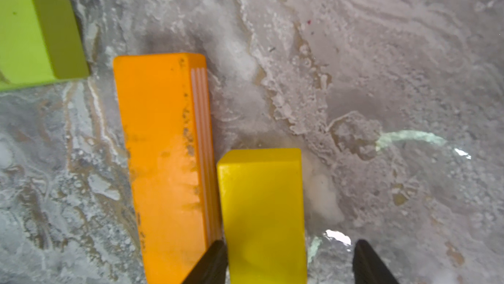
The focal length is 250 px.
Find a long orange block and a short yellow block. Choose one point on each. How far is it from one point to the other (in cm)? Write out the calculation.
Long orange block: at (162, 165), depth ≈ 9.1 cm
Short yellow block: at (262, 222), depth ≈ 9.1 cm
Gap in the image plane ≈ 4.1 cm
Depth gap = 9.1 − 9.1 = 0.0 cm
Straight-line distance = √(gap in the image plane² + depth gap²) = √(4.1² + 0.0²) = 4.1 cm
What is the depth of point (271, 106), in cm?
9.8
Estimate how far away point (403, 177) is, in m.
0.10
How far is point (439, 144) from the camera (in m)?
0.10
